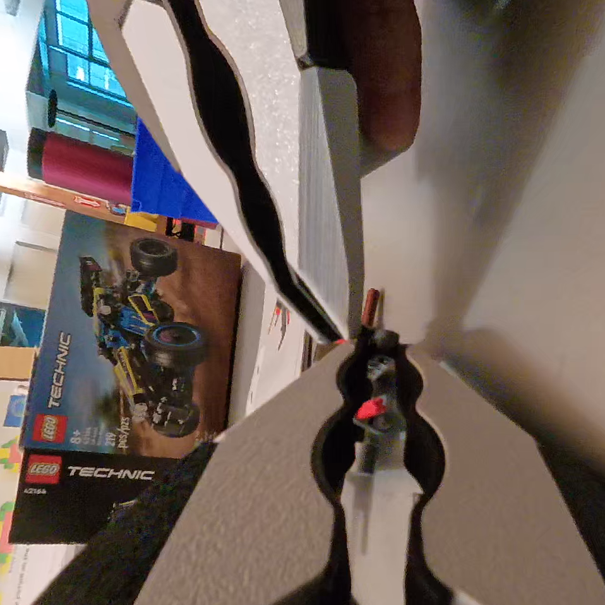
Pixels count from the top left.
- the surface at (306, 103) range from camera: 12cm
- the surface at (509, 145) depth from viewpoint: 14cm
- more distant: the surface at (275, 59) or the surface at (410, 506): the surface at (410, 506)
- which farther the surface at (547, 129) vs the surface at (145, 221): the surface at (145, 221)
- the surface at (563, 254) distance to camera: 11cm
